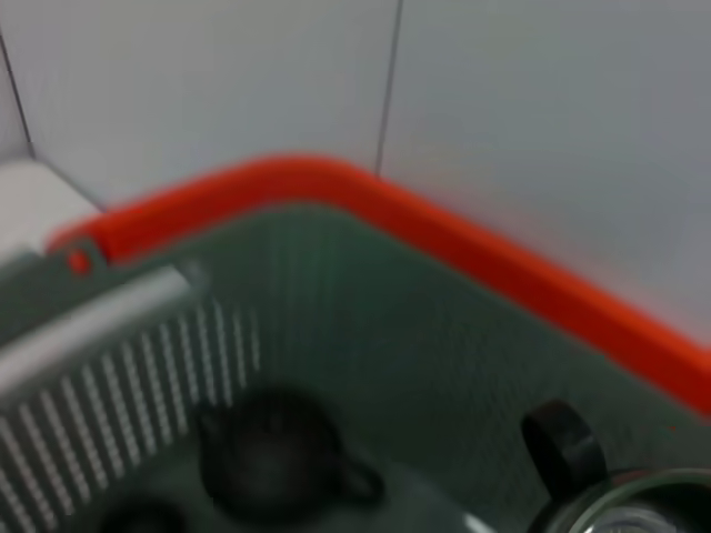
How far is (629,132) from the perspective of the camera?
25.8 cm

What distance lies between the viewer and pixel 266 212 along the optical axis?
334mm

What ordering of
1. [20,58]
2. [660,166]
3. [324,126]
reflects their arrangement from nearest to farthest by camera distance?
[660,166], [324,126], [20,58]

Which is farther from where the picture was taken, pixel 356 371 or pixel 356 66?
pixel 356 371

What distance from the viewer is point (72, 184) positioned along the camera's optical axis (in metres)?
0.60

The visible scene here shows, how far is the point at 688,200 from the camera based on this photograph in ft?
0.83

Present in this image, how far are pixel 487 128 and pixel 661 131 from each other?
0.247 feet

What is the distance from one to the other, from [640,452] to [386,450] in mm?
171

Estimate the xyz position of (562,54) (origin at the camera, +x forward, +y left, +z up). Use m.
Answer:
(0.262, -0.077, 0.082)

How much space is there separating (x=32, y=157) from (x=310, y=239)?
0.40 metres

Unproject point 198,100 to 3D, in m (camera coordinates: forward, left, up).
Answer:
(0.425, 0.103, 0.105)

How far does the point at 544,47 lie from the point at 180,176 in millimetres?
292

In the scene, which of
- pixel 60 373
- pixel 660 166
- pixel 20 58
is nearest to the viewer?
pixel 660 166

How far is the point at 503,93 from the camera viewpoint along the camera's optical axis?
28.7 cm

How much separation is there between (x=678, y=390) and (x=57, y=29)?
0.47 meters

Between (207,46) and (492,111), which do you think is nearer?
(492,111)

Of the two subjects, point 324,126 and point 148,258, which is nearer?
point 148,258

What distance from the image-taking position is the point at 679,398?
27.3 cm

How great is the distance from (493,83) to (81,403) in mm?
239

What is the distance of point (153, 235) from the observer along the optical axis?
298 millimetres

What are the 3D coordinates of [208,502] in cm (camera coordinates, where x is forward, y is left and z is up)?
(39.2, 8.9, -13.6)

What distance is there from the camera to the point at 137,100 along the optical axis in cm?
46.9

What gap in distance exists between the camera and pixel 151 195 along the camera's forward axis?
0.30 meters
